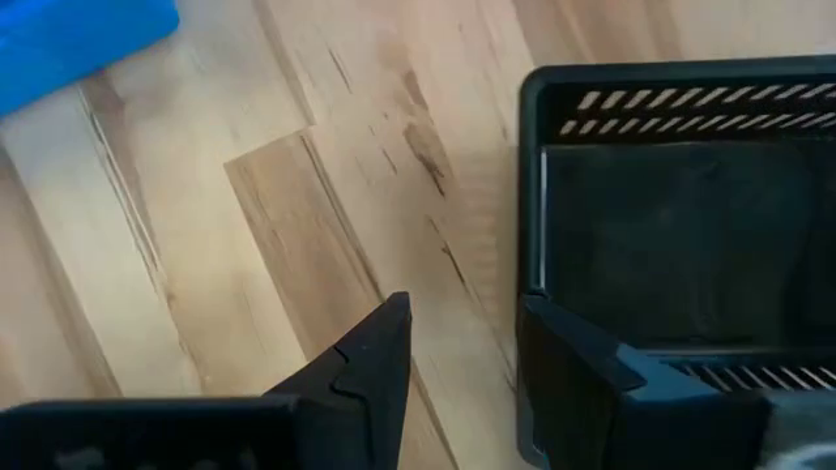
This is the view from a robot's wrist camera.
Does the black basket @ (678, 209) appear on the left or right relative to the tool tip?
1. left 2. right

2

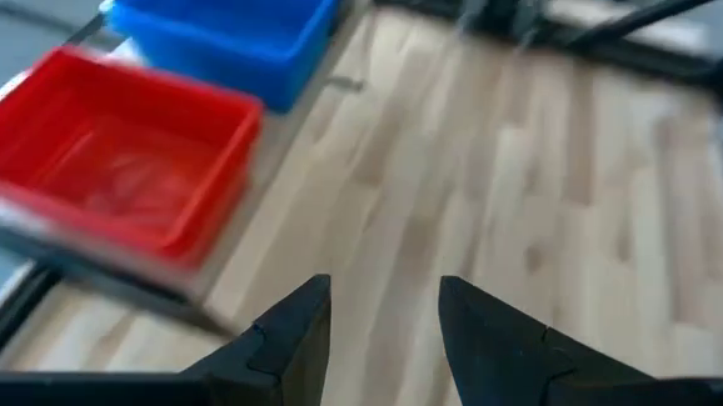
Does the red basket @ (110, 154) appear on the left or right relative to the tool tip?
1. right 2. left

2

